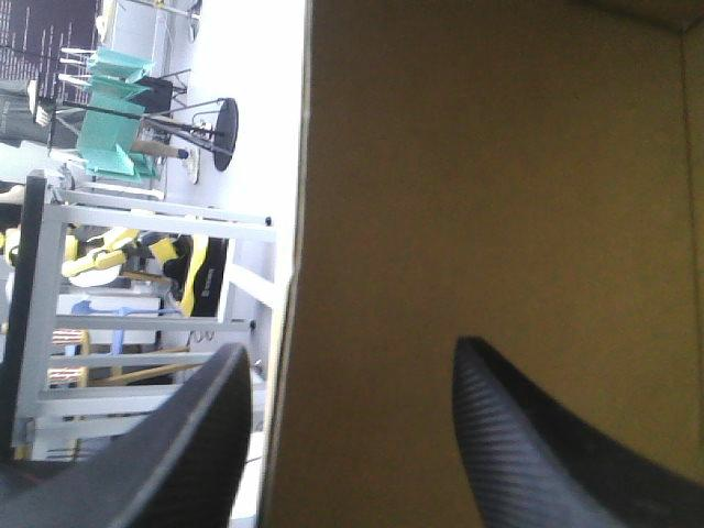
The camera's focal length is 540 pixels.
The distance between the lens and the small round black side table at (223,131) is 281cm.
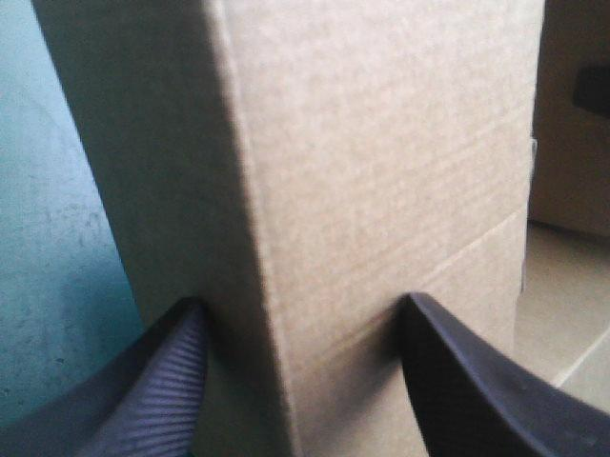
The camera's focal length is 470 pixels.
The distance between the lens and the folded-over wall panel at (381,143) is 10cm.
